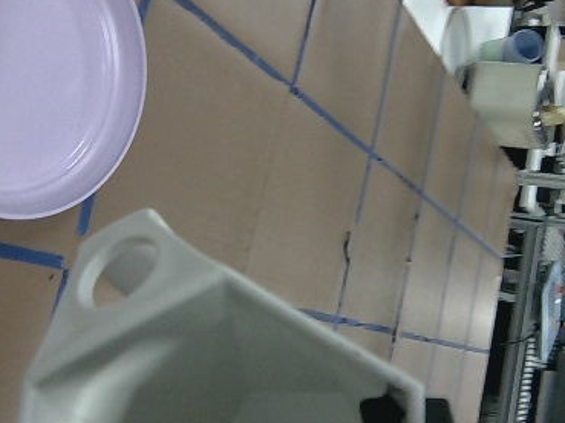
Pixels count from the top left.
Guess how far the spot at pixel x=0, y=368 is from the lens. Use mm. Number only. 509
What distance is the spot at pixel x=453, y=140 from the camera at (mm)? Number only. 1321
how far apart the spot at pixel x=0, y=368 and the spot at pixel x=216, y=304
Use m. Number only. 0.376
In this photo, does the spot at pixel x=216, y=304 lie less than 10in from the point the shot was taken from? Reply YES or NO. YES
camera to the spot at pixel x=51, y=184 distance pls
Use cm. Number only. 50.7
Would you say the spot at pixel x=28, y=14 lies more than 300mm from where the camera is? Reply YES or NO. YES
